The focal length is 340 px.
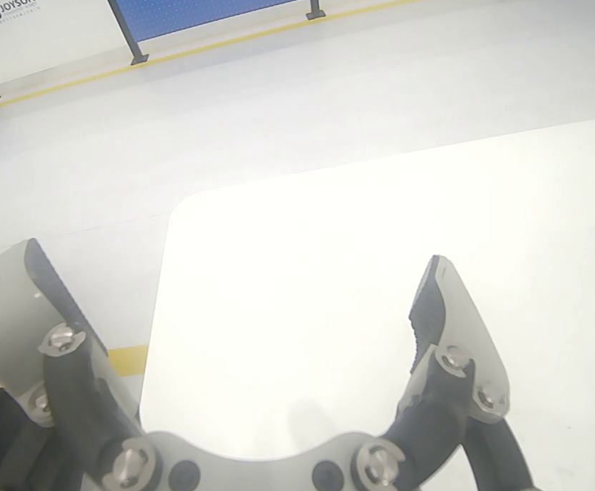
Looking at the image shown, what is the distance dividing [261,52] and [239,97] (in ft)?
1.931

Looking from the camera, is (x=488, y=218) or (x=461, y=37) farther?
(x=461, y=37)

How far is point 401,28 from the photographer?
229.9cm

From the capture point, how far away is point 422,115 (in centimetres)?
171.9

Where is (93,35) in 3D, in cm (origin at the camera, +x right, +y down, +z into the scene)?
(-159.5, -165.2, 244.5)

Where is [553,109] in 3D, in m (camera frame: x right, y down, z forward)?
(1.187, -0.630, 1.628)

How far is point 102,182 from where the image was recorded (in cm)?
172.5

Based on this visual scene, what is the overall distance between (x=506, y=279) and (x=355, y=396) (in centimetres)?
20.3

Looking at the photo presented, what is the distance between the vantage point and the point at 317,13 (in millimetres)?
2585

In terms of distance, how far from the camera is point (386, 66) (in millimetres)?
2032

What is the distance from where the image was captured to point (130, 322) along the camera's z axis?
1.191 metres

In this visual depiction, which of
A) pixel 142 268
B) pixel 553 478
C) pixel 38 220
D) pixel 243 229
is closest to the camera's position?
pixel 553 478

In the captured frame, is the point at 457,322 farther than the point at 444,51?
No

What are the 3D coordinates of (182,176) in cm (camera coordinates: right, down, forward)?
(-58.2, -35.0, 167.1)

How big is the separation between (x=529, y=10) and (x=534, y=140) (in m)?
2.531

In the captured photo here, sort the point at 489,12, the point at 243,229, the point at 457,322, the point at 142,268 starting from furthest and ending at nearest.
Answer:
the point at 489,12, the point at 142,268, the point at 243,229, the point at 457,322

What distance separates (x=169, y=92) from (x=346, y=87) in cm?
118.8

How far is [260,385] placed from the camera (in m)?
0.331

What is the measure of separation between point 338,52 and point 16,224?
7.157ft

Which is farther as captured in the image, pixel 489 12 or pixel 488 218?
pixel 489 12

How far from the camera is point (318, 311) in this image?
0.374m

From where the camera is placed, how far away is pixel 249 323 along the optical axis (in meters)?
0.373

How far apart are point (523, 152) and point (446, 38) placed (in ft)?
6.947
